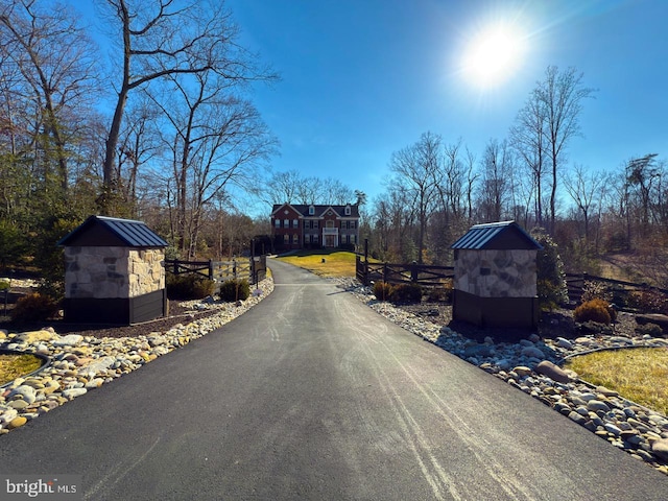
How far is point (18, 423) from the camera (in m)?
3.244
